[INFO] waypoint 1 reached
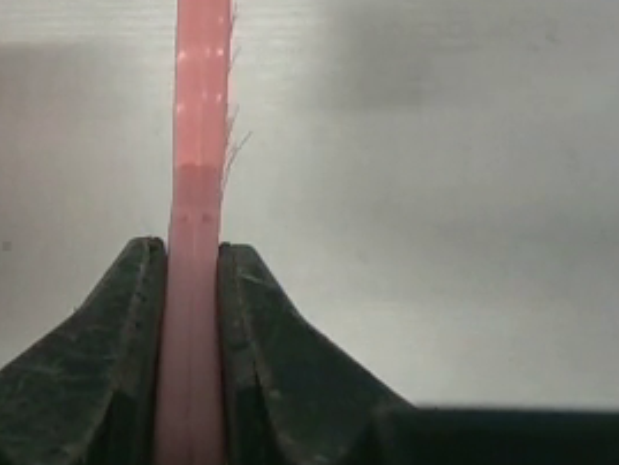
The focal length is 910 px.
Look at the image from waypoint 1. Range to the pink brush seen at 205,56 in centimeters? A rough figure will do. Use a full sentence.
Seen from the camera, the pink brush seen at 205,56 lies at a depth of 16 cm.
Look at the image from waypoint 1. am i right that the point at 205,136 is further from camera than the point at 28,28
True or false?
False.
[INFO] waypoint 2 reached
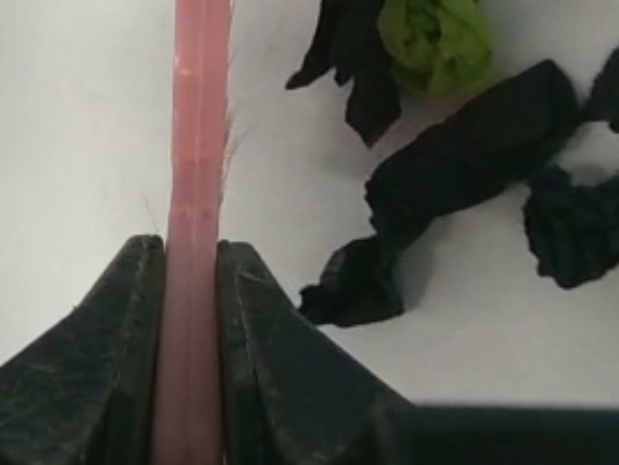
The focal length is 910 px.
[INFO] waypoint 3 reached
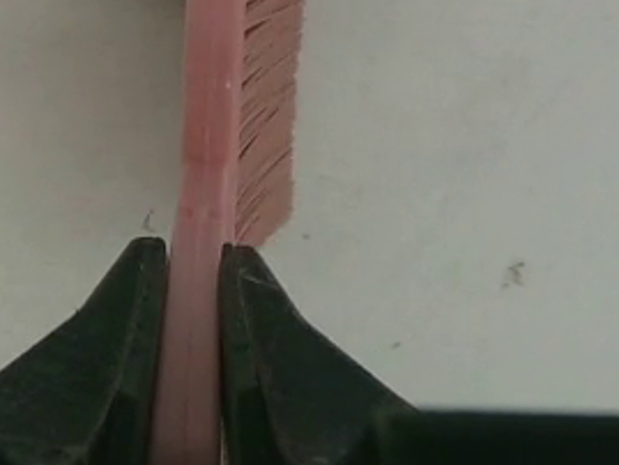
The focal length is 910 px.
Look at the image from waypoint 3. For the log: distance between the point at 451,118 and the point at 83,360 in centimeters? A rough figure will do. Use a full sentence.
The point at 83,360 lies at a distance from the point at 451,118 of about 23 cm.
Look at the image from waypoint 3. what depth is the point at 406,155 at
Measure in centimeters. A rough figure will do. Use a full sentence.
The point at 406,155 is at a depth of 30 cm.
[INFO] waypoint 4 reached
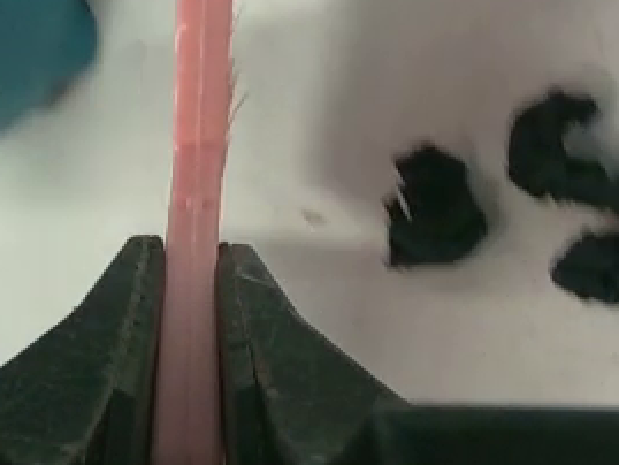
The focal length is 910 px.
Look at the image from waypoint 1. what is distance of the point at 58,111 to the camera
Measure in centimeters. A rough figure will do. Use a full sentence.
The point at 58,111 has a depth from the camera of 40 cm.
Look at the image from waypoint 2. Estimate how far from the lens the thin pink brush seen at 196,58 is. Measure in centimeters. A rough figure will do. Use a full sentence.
The camera sees the thin pink brush seen at 196,58 at a depth of 15 cm.
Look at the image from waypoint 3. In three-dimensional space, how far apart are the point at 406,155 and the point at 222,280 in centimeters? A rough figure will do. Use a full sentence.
The point at 222,280 lies at a distance from the point at 406,155 of about 19 cm.
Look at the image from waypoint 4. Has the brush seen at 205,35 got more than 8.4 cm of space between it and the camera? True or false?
True.
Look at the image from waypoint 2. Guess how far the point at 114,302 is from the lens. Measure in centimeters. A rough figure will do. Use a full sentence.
The point at 114,302 is at a depth of 11 cm.
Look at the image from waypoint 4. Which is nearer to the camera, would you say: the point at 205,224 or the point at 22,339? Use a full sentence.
For the point at 205,224 versus the point at 22,339, closer to the camera is the point at 205,224.
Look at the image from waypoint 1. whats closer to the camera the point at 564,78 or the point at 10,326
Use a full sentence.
Measured from the camera, the closer of the point at 564,78 and the point at 10,326 is the point at 564,78.
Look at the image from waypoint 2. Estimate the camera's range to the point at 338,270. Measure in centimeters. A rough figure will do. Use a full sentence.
The camera is separated from the point at 338,270 by 30 cm.
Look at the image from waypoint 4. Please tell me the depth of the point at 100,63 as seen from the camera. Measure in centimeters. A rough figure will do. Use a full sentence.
The camera is separated from the point at 100,63 by 41 cm.
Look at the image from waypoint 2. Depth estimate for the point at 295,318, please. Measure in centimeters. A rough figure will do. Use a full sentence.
In camera coordinates, the point at 295,318 has a depth of 11 cm.
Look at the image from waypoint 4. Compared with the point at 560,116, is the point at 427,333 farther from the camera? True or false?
True.
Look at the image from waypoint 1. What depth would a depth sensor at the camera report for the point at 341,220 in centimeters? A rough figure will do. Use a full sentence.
The camera sees the point at 341,220 at a depth of 39 cm.
